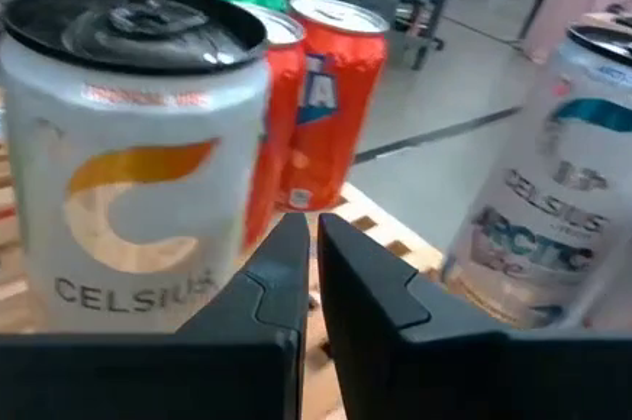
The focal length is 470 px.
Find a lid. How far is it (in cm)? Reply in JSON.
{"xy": [126, 28], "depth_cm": 9.6}
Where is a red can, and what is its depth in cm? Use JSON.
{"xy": [345, 39], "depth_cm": 24.1}
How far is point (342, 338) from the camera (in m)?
0.08
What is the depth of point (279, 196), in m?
0.28
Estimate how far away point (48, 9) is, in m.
0.10
